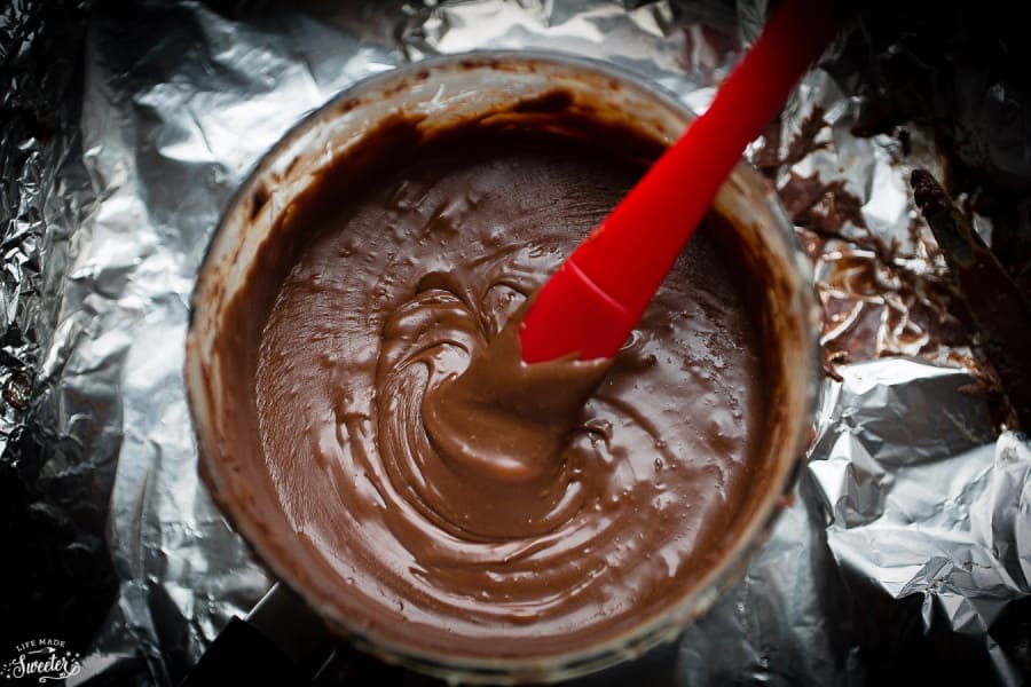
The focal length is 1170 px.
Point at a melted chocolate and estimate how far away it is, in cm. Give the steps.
Location: (483, 443)
Edges: (309, 196), (676, 599)
Apparent size = sqrt((676 - 309)^2 + (599 - 196)^2) = 545 px
True size ≈ 15.0 cm
Depth = focal length * true size / apparent size = 1170 * 15.0 / 545 = 32.2 cm
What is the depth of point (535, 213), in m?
0.341
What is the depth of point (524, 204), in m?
0.343
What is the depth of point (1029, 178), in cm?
36.9
